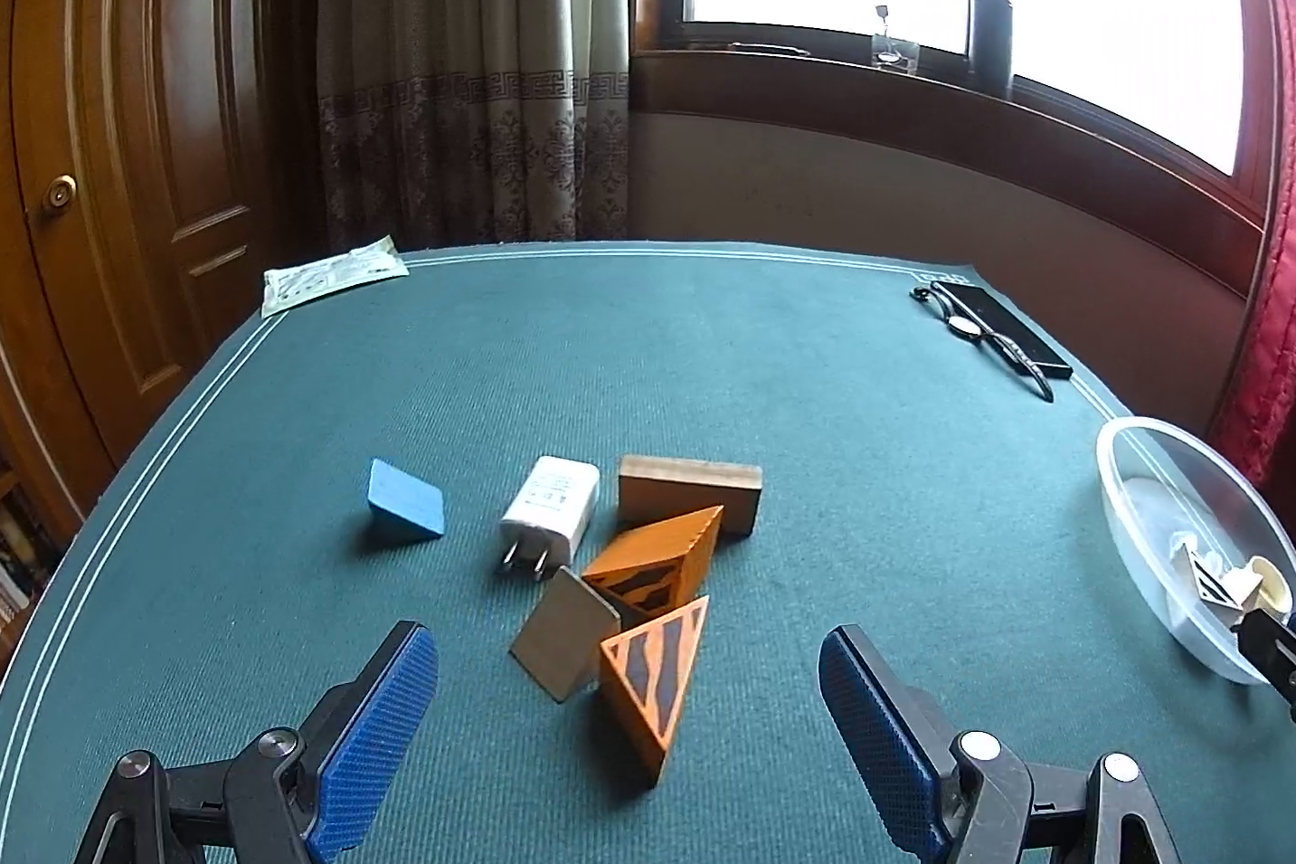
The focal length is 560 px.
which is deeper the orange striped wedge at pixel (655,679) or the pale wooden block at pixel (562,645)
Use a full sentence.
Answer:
For the orange striped wedge at pixel (655,679) versus the pale wooden block at pixel (562,645), the deeper object is the pale wooden block.
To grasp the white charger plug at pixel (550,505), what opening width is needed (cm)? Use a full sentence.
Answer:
Measured across, the white charger plug at pixel (550,505) comes to 3.2 cm.
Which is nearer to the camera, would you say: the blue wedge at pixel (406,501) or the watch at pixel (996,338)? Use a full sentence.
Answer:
Of the blue wedge at pixel (406,501) and the watch at pixel (996,338), the camera is closer to the blue wedge.
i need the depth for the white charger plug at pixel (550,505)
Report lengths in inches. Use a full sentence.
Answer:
The white charger plug at pixel (550,505) appears at a camera distance of 8.6 in.
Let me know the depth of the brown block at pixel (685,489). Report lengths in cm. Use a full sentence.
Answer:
The brown block at pixel (685,489) lies at roughly 22.7 cm from the camera.
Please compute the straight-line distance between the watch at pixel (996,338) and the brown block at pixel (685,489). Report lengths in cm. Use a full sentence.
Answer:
The watch at pixel (996,338) and the brown block at pixel (685,489) are 34.7 cm apart.
